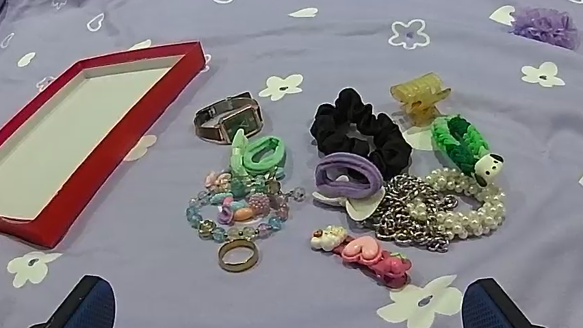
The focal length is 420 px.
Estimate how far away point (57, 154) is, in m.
0.400
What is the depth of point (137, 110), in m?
0.374
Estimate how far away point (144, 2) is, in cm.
62.4
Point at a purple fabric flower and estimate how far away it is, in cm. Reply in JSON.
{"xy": [542, 27], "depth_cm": 35.7}
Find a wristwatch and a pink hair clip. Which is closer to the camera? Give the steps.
Wristwatch: pixel (228, 119), depth ≈ 34.7 cm
Pink hair clip: pixel (369, 253), depth ≈ 21.7 cm
Compare the depths: 21.7 < 34.7
Answer: pink hair clip
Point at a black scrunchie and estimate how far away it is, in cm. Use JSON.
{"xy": [356, 127], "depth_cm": 30.8}
